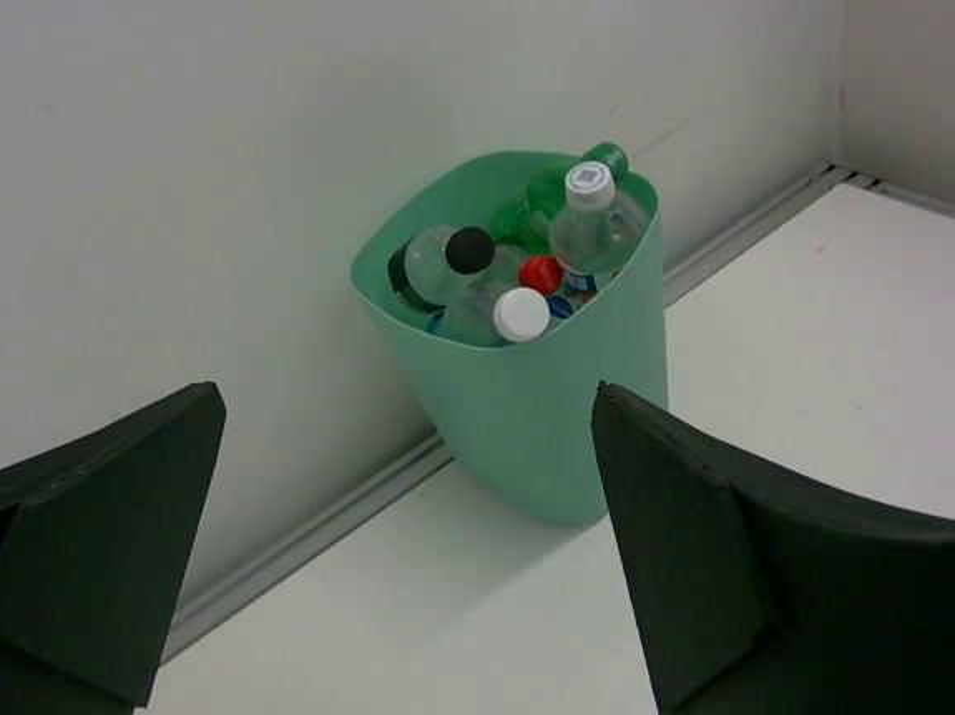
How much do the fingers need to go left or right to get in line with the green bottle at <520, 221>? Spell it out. right: nine centimetres
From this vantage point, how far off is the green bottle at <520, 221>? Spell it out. fifty-four centimetres
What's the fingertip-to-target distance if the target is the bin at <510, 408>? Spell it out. thirty-two centimetres
